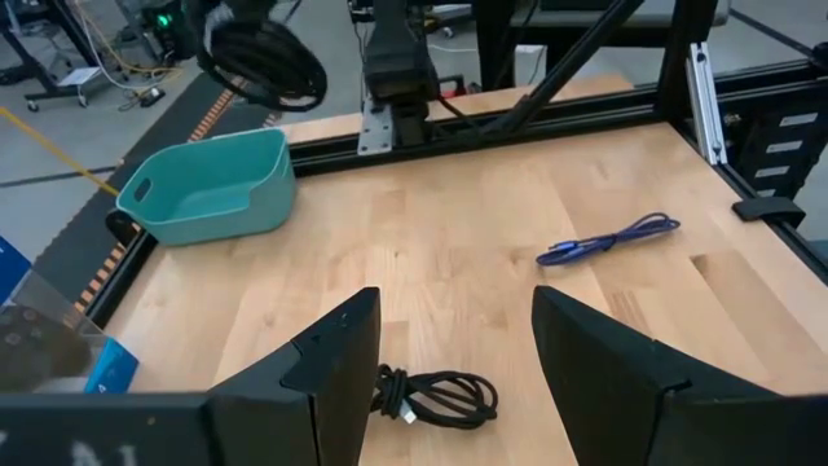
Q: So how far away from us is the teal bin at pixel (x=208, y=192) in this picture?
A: 24.5in.
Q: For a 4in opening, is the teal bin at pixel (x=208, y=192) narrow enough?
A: Nope.
